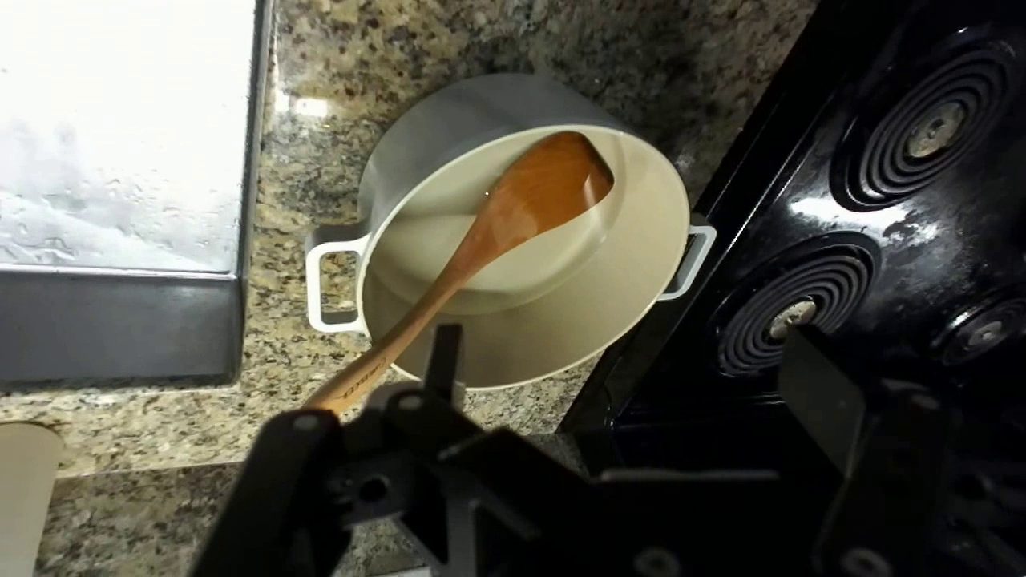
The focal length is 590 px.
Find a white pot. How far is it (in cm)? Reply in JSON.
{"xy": [634, 264], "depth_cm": 49.0}
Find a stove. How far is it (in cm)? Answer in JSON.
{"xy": [922, 264], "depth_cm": 67.8}
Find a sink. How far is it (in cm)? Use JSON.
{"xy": [119, 329], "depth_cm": 55.7}
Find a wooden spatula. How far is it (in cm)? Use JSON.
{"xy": [485, 240], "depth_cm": 44.4}
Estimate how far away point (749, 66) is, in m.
0.480
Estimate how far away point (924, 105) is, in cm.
49.3
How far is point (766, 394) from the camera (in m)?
0.769
